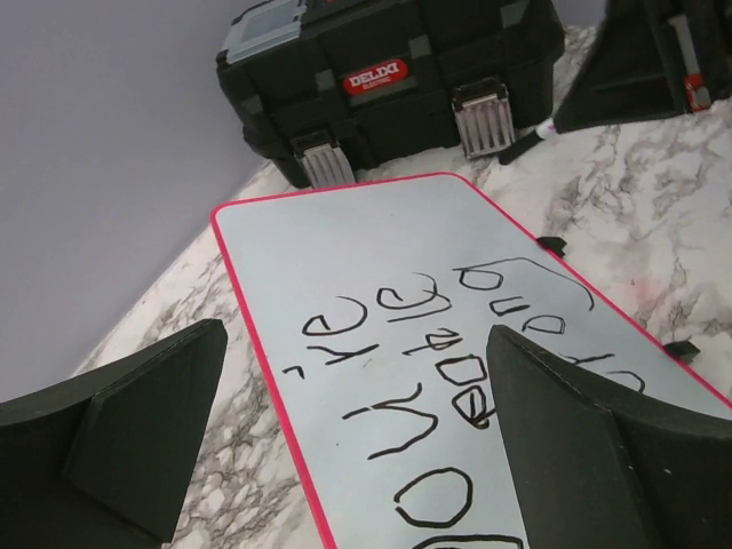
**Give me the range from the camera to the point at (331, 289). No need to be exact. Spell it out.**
thirty-seven centimetres

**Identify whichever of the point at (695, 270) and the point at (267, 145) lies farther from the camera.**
the point at (267, 145)

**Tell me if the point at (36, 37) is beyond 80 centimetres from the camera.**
no

